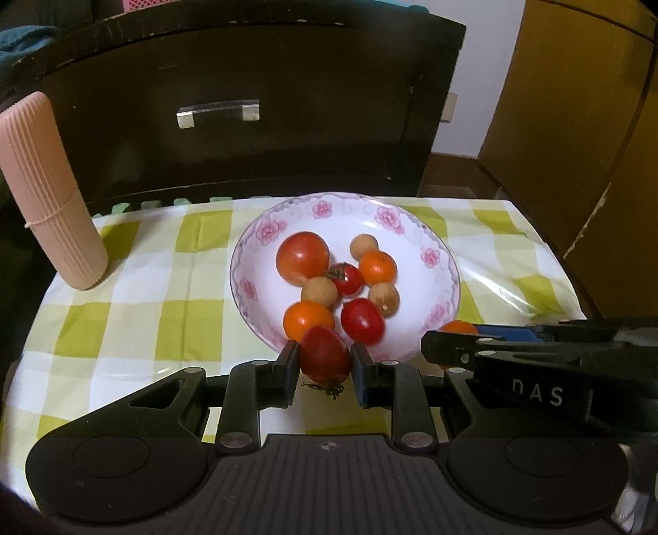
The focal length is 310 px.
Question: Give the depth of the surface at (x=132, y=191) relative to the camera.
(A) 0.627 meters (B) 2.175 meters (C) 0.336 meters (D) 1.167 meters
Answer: (C) 0.336 meters

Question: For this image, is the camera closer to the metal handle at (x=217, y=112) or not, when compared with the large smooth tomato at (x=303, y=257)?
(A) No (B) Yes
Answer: (A) No

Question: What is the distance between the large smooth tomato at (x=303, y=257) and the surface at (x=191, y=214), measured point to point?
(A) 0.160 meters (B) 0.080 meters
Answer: (A) 0.160 meters

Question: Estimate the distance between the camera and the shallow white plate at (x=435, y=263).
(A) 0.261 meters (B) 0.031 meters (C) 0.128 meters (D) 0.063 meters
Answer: (A) 0.261 meters

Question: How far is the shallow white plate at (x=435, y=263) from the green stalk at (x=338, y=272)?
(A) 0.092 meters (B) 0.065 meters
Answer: (A) 0.092 meters

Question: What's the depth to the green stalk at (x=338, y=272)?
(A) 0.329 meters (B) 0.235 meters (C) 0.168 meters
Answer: (B) 0.235 meters

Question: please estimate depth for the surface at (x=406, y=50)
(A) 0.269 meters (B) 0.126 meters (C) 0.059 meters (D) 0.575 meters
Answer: (A) 0.269 meters

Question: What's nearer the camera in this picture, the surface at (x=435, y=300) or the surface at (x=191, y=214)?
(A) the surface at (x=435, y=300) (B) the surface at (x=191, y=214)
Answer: (A) the surface at (x=435, y=300)

